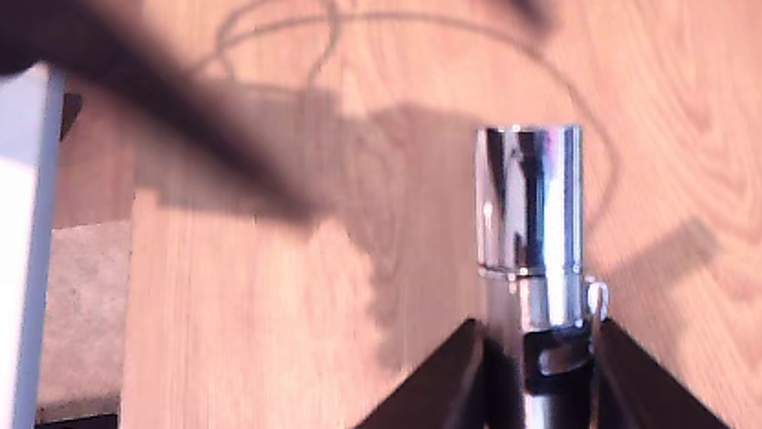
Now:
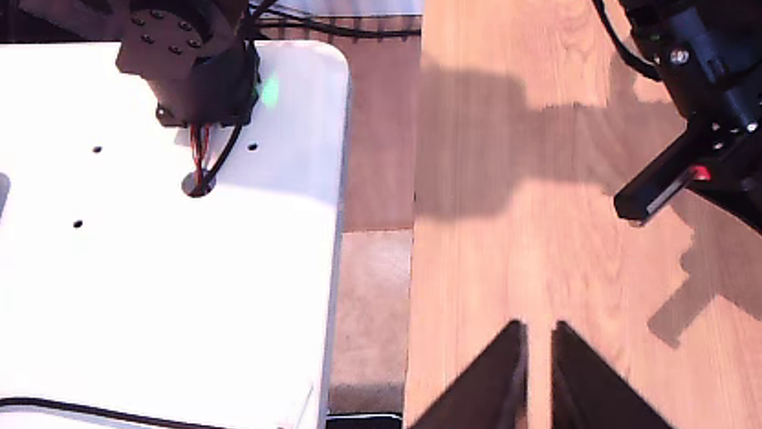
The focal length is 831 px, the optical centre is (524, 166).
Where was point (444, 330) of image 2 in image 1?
[169, 368]
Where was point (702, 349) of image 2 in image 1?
hidden
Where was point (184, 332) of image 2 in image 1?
out of view
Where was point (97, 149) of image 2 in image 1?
out of view
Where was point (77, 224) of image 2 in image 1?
out of view
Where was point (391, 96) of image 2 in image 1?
hidden
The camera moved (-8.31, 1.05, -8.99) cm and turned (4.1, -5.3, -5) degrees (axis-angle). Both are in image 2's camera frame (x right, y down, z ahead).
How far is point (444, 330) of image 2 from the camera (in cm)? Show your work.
Same point in image 1: (169, 368)
Lens distortion: small
Corrected for the turn = (169, 368) rotated by (-4.1, 5.3, 5) degrees = (233, 396)
Parallax in x = 233 - 444 = -211 px
Pixels from centre = 233 - 524 = -291 px
Depth = (focal length · move right - pixels from centre · move ahead) / parallax = (831 · (-8.31) - (-291) · (-8.99)) / (-211) = (-6905.61 - 2616.09) / (-211) = -9521.7 / (-211) = 45.1 cm
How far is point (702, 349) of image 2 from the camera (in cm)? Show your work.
Same point in image 1: hidden, so can't triangulate
Estimated depth ≈ 45.2 cm
